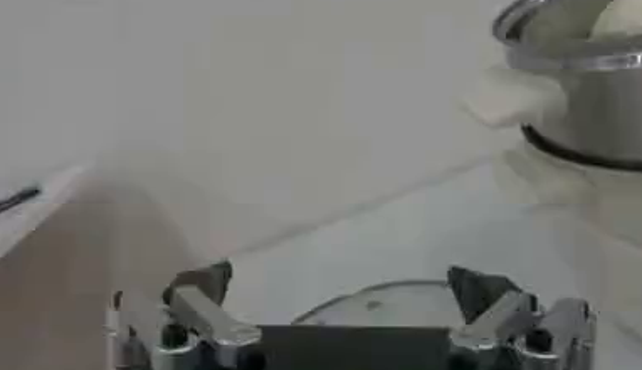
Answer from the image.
Prompt: How much distance separates the camera from the spot at (562, 180) in centimetres?
Response: Roughly 33.9 centimetres from the viewpoint.

Prompt: Relative to the camera, is the spot at (308, 259) nearer than the spot at (143, 231)? Answer yes or no.
Response: yes

Prompt: If you measured from the camera, how much farther would the spot at (407, 101) be than the spot at (441, 248) in centimetres?
Response: The gap is 10.7 centimetres.

Prompt: What depth does the camera see the spot at (24, 76) at in centimetres?
Response: I'd say 72.1 centimetres.

Prompt: What is the true 3D distance from the spot at (286, 145) to the spot at (143, 231) in centimetres?
Response: Around 25.0 centimetres.

Prompt: Measure the straight-line distance from the spot at (562, 180) to the spot at (24, 76). [centimetres]
Response: About 67.8 centimetres, straight-line.

Prompt: Depth reading at the spot at (286, 145) in centimetres?
Response: That's 73.7 centimetres.

Prompt: What distance is there between the spot at (407, 101) and the spot at (441, 248) in centimetres?
Response: Around 20.3 centimetres, point to point.

